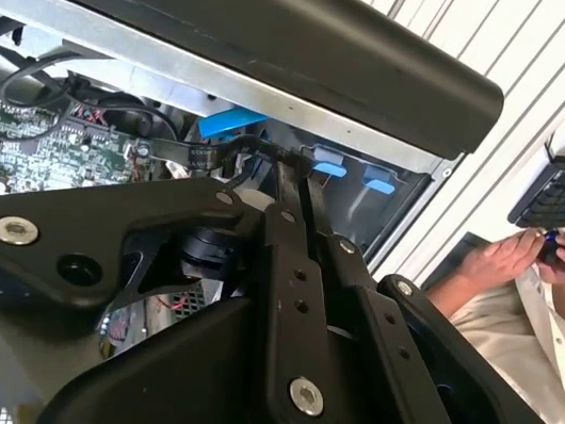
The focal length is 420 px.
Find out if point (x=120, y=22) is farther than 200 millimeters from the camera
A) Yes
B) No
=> B
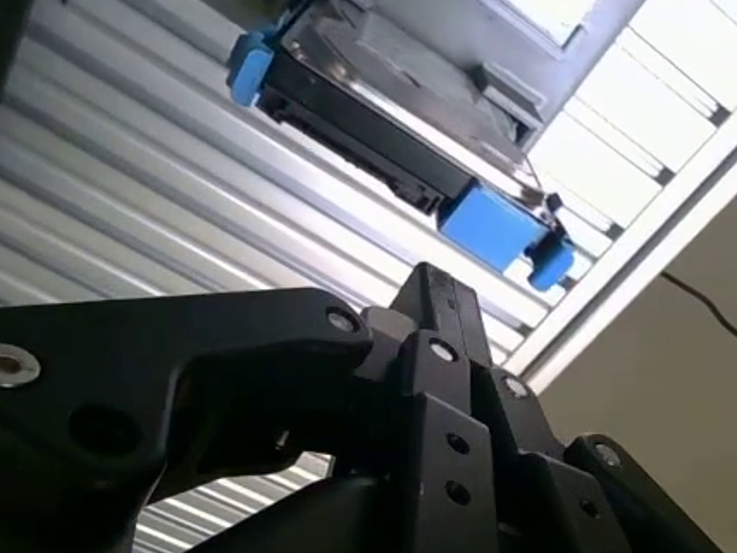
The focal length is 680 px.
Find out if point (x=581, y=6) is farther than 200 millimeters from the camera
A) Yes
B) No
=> A
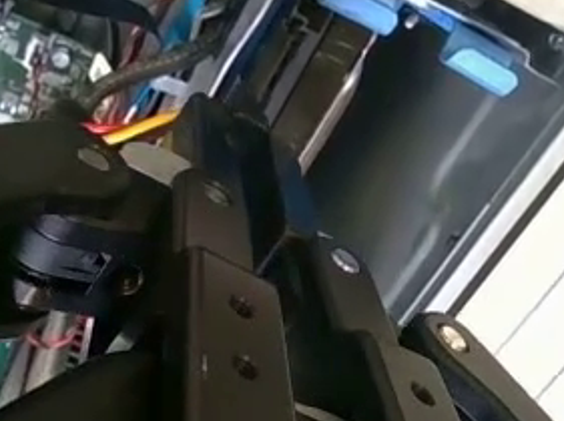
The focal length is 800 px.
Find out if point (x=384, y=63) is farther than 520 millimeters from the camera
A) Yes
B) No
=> B
